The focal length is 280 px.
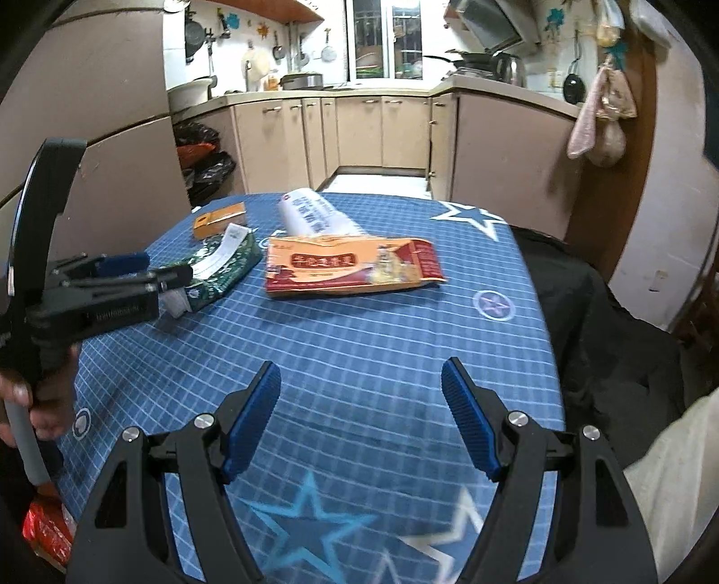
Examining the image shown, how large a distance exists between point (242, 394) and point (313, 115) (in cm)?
192.6

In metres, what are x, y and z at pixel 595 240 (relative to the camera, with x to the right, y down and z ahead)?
(0.787, -0.190, 0.668)

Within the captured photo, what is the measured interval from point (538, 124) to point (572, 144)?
14.3 cm

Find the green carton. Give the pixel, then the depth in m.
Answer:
[225,265], 0.269 m

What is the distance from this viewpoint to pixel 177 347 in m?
0.21

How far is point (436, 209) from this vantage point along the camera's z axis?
407 mm

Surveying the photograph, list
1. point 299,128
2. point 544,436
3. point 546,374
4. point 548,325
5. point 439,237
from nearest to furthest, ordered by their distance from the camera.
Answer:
point 544,436 < point 546,374 < point 439,237 < point 548,325 < point 299,128

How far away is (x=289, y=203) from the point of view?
0.30m

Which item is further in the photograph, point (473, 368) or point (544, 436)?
point (473, 368)

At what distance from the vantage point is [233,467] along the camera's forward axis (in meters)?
0.06

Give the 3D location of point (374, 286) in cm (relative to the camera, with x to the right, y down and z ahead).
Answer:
(1.1, -0.9, 24.3)

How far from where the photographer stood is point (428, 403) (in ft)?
0.56

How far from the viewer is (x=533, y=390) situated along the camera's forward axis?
168mm

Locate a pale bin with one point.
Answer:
(674, 485)

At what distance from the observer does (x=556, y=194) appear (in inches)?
30.50

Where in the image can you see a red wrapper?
[45,530]

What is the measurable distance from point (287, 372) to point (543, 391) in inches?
7.66

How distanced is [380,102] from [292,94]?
0.99 meters

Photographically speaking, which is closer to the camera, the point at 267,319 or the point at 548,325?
the point at 267,319

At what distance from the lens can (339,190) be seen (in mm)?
1997
